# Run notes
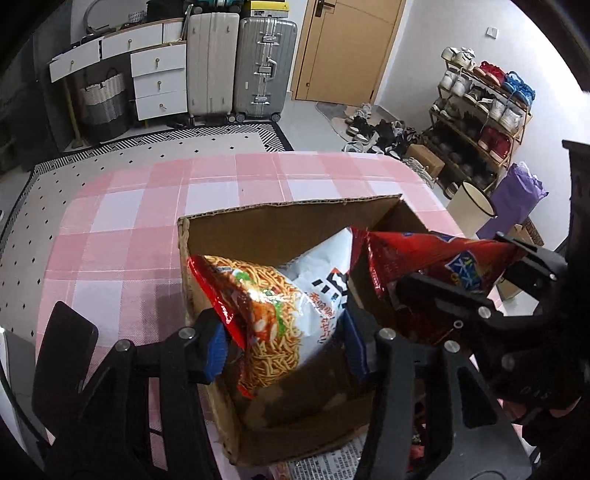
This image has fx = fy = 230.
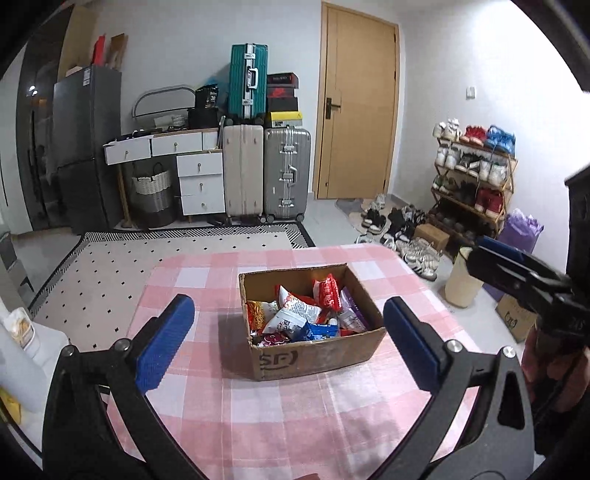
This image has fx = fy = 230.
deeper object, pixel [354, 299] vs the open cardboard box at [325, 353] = pixel [354, 299]
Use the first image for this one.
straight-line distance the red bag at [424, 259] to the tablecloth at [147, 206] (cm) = 31.6
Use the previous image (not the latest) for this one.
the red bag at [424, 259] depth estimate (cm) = 10.3
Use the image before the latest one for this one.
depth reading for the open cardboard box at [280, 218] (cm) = 16.7
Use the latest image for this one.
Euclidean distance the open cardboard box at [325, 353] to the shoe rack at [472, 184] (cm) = 169.1
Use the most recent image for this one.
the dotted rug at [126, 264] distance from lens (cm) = 118.3
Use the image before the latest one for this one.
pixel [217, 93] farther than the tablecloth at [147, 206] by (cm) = 91.0
